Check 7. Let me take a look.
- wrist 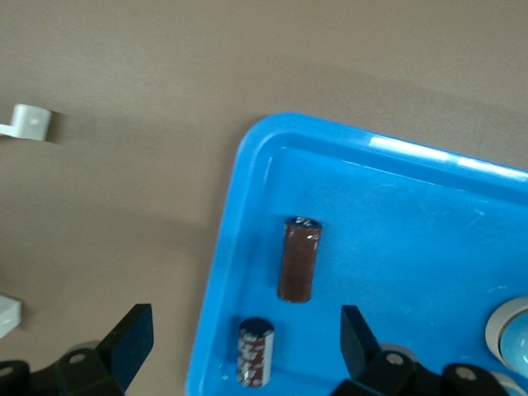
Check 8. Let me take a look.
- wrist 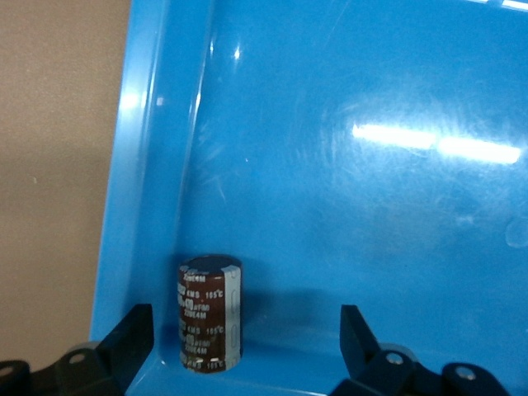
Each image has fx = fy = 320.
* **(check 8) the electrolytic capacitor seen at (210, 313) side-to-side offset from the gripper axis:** 1.3cm left
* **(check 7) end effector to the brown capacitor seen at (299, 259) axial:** 7.5cm
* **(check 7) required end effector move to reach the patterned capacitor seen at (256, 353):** 0.2cm right, 6.4cm down and 8.0cm forward
